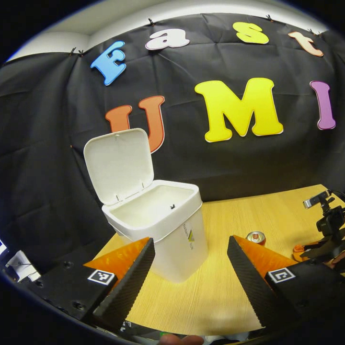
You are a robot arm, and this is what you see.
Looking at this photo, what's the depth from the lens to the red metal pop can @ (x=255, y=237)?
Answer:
34 centimeters
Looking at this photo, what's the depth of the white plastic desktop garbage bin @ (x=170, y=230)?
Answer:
28 centimeters
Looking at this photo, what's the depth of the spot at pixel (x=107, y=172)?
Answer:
36 centimeters
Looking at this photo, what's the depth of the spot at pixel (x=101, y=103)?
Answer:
66 centimeters
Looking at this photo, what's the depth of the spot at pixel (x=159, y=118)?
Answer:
63 centimeters
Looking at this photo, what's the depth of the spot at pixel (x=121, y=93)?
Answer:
63 centimeters
